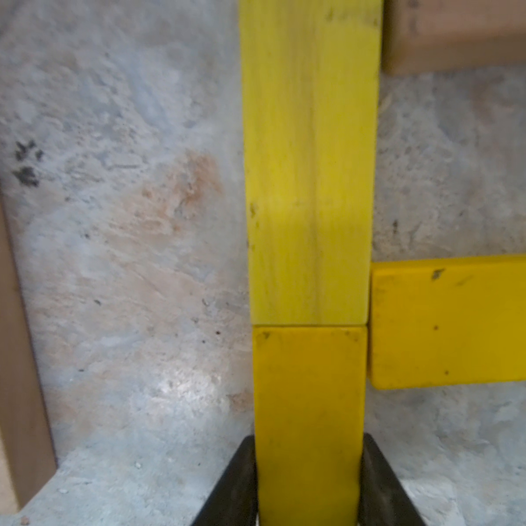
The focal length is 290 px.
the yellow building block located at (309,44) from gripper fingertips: 10.2 cm
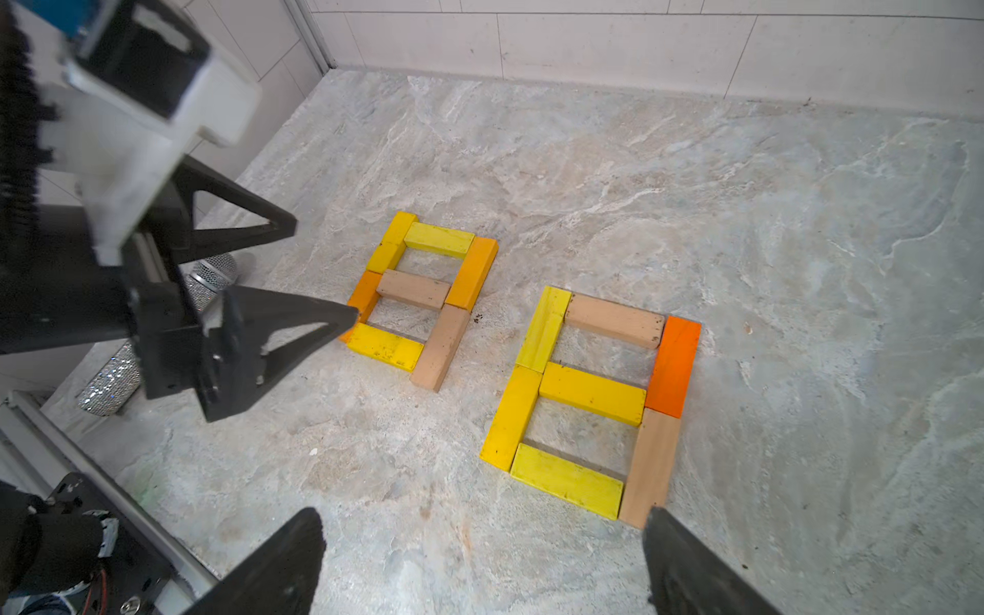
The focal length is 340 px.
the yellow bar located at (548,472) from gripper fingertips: 22.5 cm
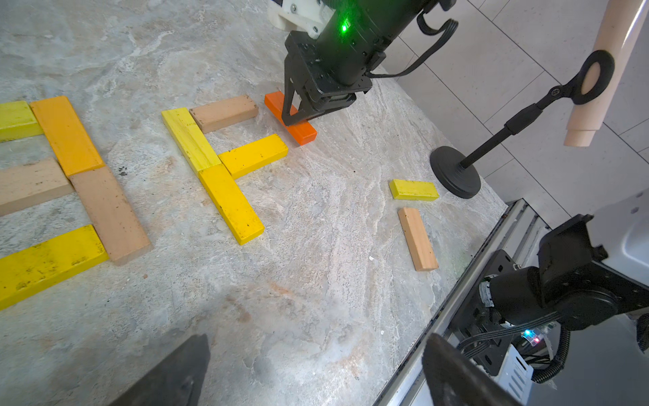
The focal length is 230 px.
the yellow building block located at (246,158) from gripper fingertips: 23.3 cm
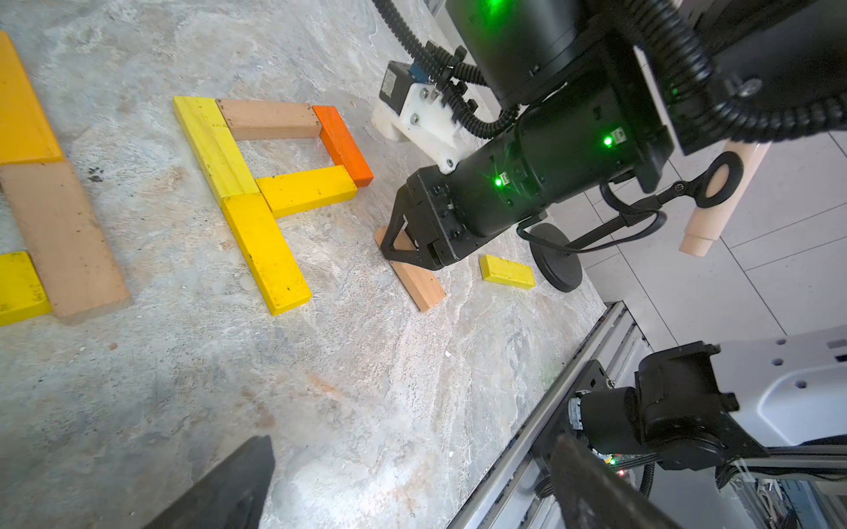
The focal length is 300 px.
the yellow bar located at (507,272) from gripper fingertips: 31.9 cm
